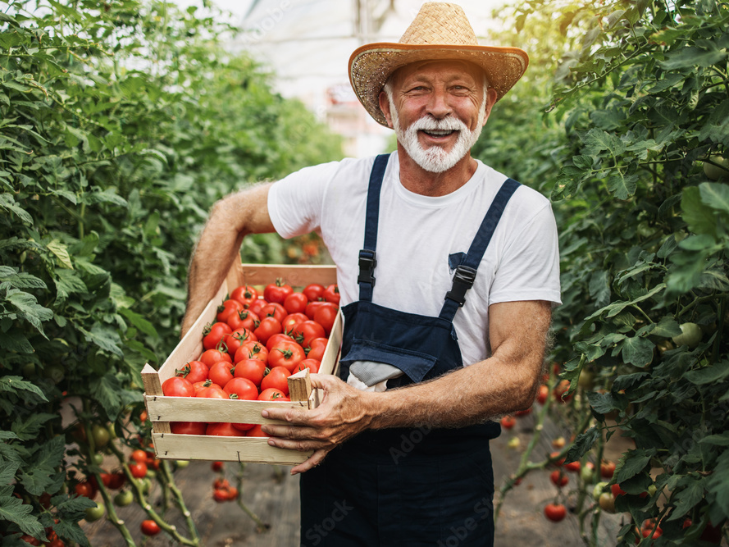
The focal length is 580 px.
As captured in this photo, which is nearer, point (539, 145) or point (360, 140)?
point (539, 145)

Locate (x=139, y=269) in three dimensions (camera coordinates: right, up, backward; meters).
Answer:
(-1.04, 0.02, -2.68)

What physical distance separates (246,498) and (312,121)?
32.3 feet

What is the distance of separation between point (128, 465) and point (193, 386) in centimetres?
117

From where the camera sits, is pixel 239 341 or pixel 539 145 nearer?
pixel 239 341

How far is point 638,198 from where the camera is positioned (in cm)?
203

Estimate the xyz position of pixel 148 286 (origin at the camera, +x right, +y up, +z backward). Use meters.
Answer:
(-1.05, -0.06, -2.84)

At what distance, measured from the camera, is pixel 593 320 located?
1.61 m

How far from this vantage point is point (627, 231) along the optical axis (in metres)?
2.01

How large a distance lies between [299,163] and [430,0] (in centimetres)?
616

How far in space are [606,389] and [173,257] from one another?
81.7 inches

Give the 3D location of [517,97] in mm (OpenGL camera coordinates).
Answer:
(1258, 1446, -4725)

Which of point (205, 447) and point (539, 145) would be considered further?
point (539, 145)

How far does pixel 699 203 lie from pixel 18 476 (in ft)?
6.50

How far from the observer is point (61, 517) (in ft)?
6.15

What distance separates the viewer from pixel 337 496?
203 cm

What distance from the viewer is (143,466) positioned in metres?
2.80

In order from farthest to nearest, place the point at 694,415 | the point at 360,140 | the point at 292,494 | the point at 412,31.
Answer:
the point at 360,140 → the point at 292,494 → the point at 412,31 → the point at 694,415

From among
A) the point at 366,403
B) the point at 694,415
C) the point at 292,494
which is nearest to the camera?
the point at 694,415

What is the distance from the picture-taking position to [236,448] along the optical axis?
1.66m

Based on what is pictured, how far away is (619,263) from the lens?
1.97 meters

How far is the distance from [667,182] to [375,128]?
33.8 metres

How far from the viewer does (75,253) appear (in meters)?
2.11
